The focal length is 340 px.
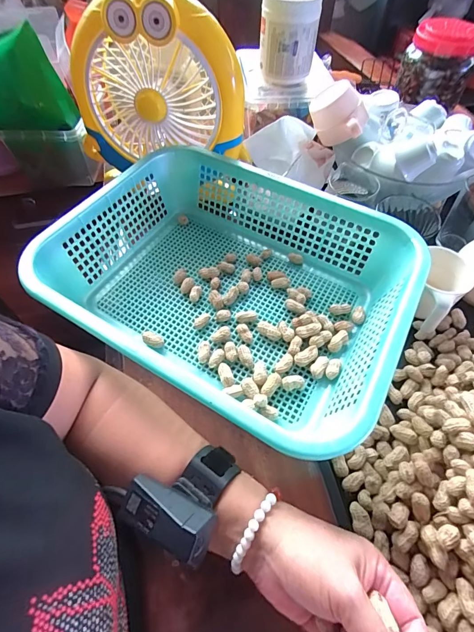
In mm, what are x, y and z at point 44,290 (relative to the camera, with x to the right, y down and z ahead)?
(-193, -27, 341)

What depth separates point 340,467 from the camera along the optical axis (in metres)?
0.35

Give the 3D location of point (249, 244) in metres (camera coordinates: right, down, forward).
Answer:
(0.020, -0.111, 0.517)

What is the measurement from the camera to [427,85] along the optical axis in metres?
0.62

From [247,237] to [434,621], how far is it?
0.45 m

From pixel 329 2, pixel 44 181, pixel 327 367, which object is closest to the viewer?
pixel 327 367

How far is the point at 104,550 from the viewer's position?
8.75 inches

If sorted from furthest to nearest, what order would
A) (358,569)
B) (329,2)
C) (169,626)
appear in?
(329,2), (169,626), (358,569)

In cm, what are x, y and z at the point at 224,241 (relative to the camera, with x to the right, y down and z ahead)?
(-1.9, -11.6, 52.0)

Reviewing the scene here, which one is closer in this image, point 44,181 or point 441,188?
point 441,188

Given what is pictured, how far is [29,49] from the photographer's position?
1.555 ft

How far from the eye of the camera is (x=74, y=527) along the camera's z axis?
0.21m

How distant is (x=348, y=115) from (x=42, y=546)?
0.57 m

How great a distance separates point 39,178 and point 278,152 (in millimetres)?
488

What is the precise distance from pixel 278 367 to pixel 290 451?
0.13 metres

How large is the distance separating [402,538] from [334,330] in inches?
8.20

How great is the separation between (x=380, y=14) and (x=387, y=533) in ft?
5.25

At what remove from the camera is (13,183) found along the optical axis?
0.67 m

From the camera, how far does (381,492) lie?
341mm

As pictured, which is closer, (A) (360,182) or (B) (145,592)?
(B) (145,592)

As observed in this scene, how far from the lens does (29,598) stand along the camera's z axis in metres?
0.18

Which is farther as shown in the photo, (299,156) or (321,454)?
(299,156)

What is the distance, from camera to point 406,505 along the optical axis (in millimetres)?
326
